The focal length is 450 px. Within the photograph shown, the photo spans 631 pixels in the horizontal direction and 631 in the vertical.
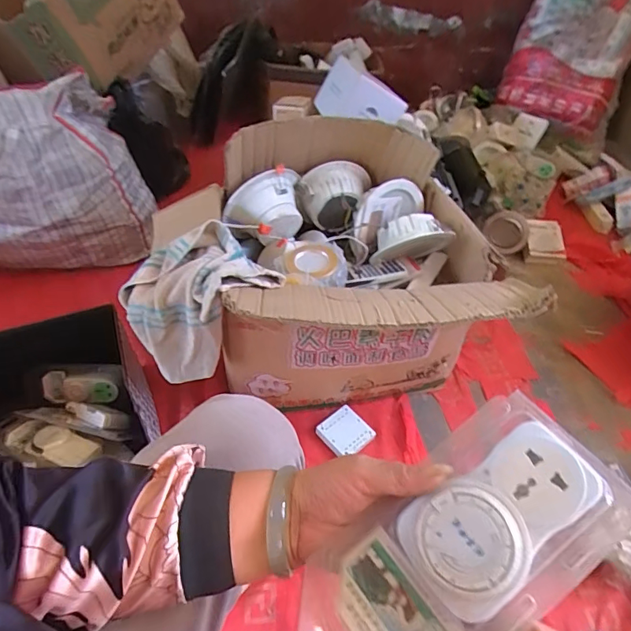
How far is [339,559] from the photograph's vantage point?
30.4 centimetres

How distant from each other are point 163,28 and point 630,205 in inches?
63.46

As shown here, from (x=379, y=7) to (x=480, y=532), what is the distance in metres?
1.835

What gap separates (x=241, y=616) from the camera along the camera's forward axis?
69.8 centimetres

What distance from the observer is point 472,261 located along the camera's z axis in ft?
2.797

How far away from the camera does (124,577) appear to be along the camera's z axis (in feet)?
0.942

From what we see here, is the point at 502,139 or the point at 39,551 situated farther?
the point at 502,139

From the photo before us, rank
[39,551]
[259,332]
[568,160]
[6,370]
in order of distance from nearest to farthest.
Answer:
[39,551] < [259,332] < [6,370] < [568,160]

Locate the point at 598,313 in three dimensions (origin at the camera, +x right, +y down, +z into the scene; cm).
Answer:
(76.3, -0.5, 122.4)

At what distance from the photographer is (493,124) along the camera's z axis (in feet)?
4.911

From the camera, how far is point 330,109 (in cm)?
102.0

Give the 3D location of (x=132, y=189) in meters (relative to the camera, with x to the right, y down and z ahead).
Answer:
(-0.495, -0.339, 1.225)

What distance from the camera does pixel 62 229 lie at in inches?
43.25

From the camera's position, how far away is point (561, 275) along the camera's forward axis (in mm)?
1334

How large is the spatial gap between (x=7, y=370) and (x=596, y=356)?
4.321ft

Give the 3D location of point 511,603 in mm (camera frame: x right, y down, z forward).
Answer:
(115, 169, 267)

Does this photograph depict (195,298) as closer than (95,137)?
Yes

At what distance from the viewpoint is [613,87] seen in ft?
5.254

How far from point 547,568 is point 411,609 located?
86mm

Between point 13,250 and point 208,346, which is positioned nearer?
point 208,346

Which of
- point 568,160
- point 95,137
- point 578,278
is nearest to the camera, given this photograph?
point 95,137

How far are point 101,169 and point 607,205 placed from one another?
156.4 centimetres

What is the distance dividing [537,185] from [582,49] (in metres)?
0.621
